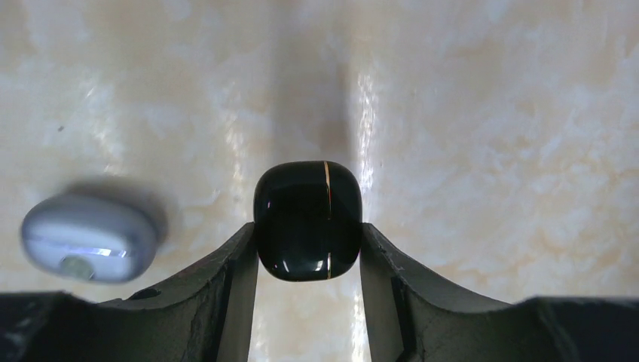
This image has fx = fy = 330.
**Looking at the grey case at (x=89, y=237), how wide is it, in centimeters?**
4.4 cm

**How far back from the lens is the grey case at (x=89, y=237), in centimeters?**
16.0 cm

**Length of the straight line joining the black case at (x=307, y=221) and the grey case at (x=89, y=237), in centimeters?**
11.4 cm

